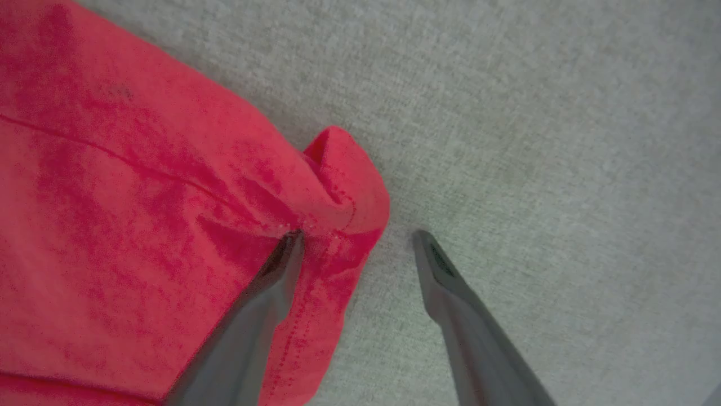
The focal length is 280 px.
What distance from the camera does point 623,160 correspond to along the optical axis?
0.330ft

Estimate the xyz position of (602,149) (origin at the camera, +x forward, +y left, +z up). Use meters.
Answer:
(0.098, -0.089, 0.019)

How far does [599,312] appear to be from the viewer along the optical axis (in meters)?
0.121

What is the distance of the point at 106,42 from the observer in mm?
68

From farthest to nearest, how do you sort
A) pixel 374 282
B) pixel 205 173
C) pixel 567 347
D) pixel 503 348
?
pixel 567 347
pixel 374 282
pixel 205 173
pixel 503 348

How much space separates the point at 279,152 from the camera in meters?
0.078

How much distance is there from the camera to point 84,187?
79 millimetres

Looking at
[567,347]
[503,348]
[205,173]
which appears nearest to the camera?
[503,348]

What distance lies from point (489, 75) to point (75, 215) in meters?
0.135

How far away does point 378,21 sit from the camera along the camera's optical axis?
79 millimetres

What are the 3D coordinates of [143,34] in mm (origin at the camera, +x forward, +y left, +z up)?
(73, 59, 46)

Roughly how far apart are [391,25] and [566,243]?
103mm

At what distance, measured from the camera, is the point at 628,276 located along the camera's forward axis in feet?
0.384

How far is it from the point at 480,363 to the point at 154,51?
0.110 m

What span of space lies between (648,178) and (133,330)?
201 millimetres

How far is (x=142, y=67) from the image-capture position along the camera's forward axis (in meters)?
0.071

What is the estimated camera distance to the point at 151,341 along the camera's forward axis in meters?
0.097

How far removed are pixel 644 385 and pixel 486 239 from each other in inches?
5.97

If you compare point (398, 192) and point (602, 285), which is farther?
point (602, 285)

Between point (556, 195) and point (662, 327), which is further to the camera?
point (662, 327)

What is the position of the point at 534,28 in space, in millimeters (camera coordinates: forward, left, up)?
(85, -56, 55)

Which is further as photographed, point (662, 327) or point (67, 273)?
point (662, 327)

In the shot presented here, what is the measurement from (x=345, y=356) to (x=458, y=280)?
6.2cm
